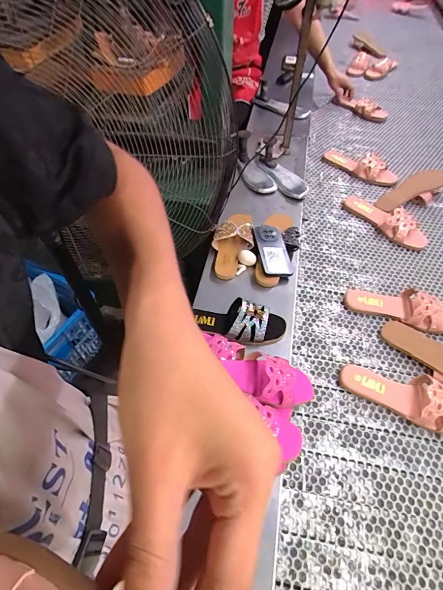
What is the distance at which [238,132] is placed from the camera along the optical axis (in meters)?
1.201

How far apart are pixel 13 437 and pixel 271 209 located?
36.67 inches

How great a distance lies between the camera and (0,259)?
22.6cm

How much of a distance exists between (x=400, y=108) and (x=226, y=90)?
0.720 metres

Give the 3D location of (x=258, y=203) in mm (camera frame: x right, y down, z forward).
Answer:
(117, -292, 1054)

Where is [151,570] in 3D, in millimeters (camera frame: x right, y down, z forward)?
(-27, 107, 128)

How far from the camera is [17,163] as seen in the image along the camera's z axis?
21.5 centimetres

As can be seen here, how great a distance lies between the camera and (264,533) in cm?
54.6

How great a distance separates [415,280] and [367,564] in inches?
25.27

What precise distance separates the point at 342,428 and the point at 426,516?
0.182 meters

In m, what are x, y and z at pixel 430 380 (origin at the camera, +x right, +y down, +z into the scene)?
(0.411, 0.167, 0.650)

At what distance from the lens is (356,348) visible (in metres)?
0.751

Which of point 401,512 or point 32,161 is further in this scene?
point 401,512

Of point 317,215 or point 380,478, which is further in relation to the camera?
point 317,215

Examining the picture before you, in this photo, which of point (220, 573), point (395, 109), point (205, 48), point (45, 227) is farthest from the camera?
point (395, 109)

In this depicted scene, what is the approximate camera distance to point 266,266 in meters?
0.837

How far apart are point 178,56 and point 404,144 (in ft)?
3.072

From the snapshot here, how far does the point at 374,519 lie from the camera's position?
559mm

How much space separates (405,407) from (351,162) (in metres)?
0.880

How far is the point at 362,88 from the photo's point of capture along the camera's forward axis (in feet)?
5.631

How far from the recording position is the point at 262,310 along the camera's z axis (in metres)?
0.735

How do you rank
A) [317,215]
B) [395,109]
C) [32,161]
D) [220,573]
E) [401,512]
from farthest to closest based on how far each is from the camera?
[395,109] > [317,215] > [401,512] > [32,161] > [220,573]

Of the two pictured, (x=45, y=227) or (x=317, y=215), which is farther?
(x=317, y=215)
